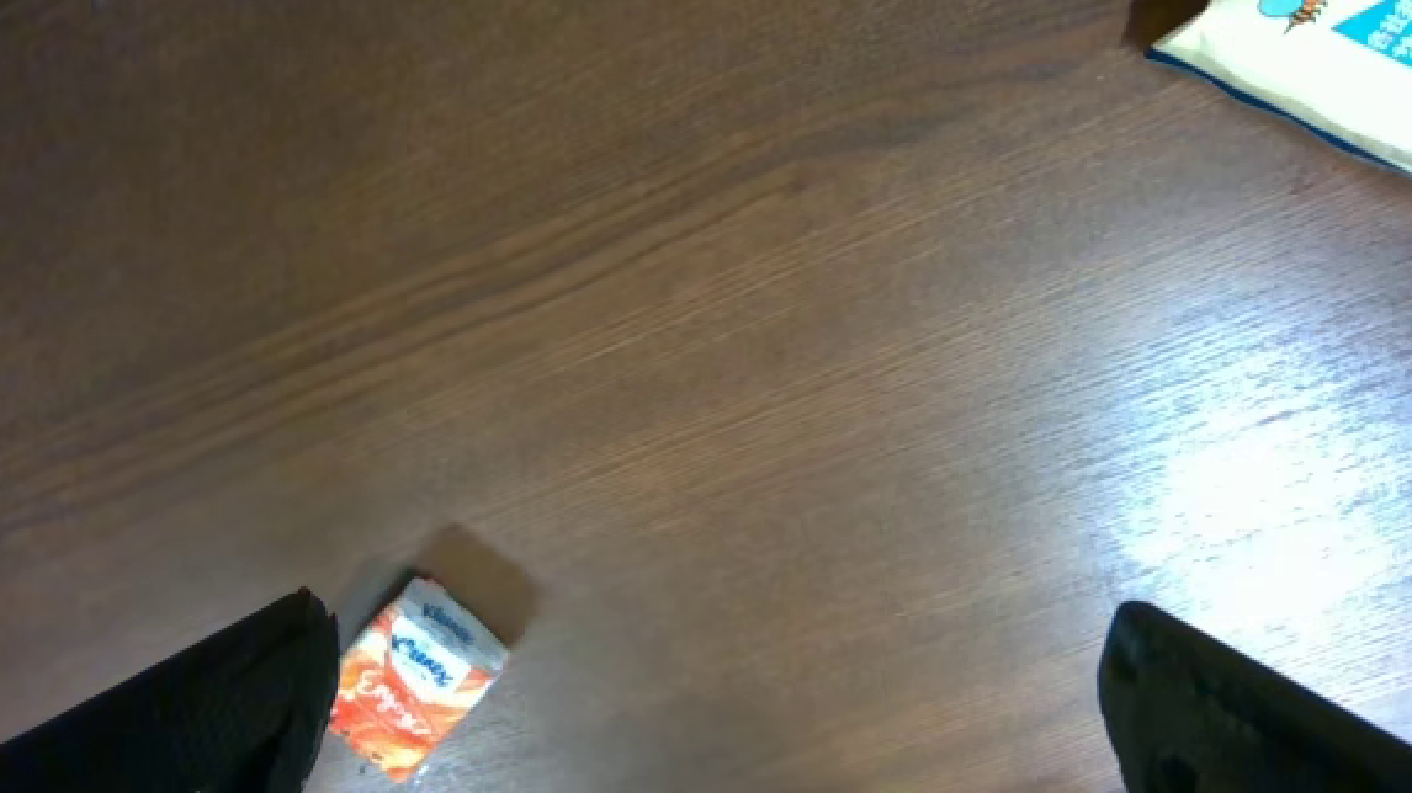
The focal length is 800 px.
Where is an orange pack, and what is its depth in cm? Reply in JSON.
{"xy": [417, 676], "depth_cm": 33.6}
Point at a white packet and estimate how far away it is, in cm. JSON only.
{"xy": [1361, 30], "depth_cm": 23.8}
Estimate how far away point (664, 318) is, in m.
0.306
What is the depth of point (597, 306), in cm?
30.7
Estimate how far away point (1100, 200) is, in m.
0.283
